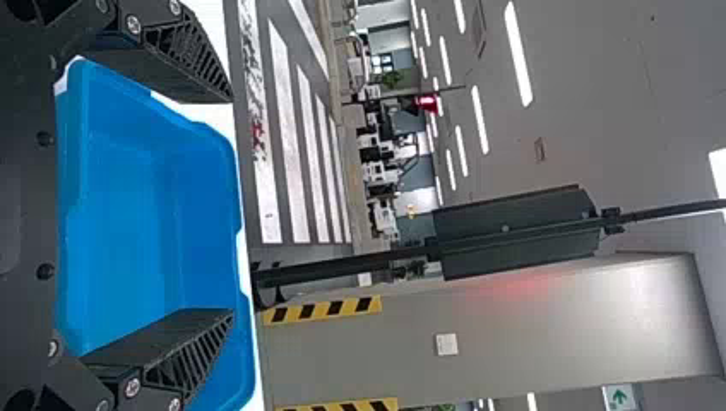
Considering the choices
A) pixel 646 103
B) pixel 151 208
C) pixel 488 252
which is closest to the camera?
pixel 151 208

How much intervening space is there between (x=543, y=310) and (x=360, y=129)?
5.955 m

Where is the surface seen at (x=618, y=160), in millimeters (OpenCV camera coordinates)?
(1963, -343, 2895)

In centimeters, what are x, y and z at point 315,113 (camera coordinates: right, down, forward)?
(-74.1, -126.1, 521.1)

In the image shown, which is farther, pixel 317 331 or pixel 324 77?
pixel 324 77

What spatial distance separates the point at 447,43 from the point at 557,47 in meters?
3.674

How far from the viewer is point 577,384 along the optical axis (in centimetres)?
220.9

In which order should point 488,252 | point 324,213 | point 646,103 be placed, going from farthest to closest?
point 324,213 > point 646,103 > point 488,252

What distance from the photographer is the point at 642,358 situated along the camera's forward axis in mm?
2176

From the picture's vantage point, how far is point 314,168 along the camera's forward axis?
15.090 feet

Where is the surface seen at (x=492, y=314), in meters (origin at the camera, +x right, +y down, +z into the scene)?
(0.769, 0.689, 2.310)

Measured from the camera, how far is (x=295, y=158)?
387.4 centimetres

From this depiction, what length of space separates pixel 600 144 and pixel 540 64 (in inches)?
53.71

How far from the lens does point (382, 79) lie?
24.201 ft

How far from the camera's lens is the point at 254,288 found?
7.841 feet

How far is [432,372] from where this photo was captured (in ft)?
7.586

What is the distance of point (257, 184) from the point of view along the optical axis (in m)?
2.756

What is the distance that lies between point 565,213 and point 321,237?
10.311 feet

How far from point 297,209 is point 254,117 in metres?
1.068

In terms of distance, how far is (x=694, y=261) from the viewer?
2.201 meters

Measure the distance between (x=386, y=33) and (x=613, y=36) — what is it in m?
5.380

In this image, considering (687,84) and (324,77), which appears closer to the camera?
(687,84)

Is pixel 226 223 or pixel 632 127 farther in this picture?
pixel 632 127
